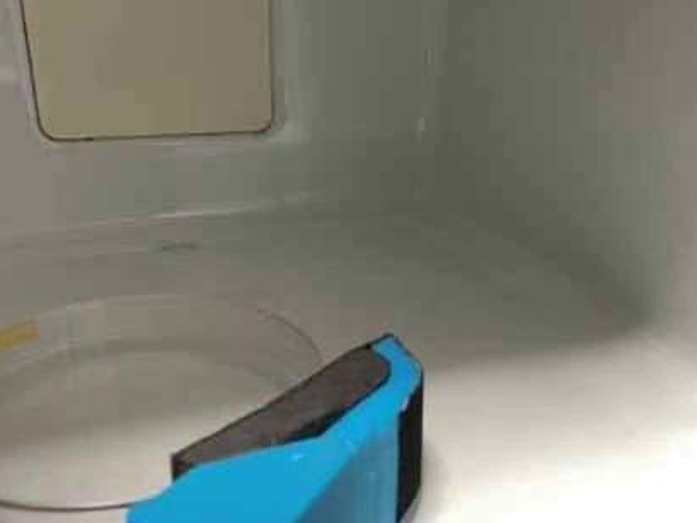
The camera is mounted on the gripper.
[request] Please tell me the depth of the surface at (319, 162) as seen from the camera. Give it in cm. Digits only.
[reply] 37.4
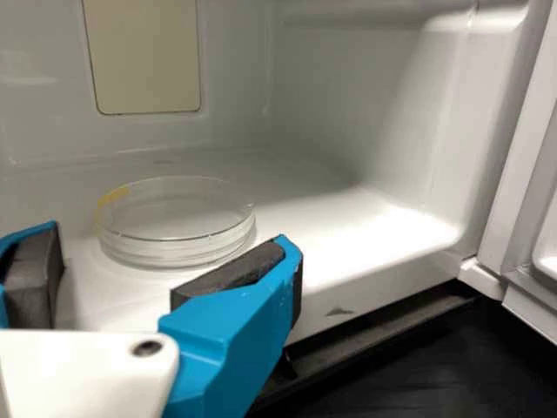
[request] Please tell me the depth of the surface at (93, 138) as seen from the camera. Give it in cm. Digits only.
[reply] 38.5
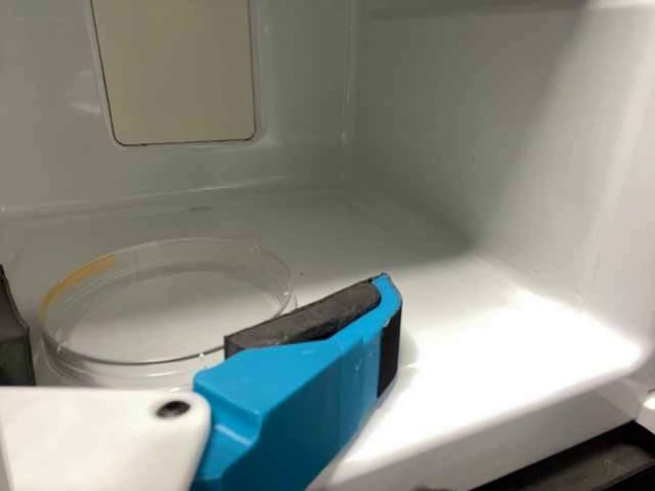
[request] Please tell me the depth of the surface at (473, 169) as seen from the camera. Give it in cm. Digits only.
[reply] 26.0
